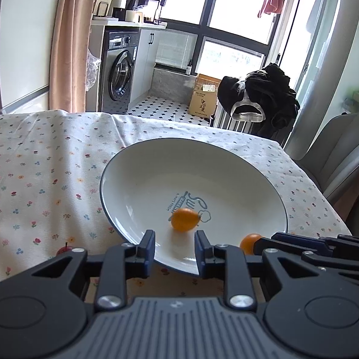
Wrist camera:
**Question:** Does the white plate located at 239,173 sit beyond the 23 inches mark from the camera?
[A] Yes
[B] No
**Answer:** B

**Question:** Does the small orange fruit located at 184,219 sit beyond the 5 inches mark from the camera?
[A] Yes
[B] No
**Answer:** A

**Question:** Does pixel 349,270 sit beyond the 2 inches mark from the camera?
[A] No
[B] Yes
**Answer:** B

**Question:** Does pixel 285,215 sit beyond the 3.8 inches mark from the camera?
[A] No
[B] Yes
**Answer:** B

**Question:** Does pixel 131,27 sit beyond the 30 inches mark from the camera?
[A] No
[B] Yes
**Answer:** B

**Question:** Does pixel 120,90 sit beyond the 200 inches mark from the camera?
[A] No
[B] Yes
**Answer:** A

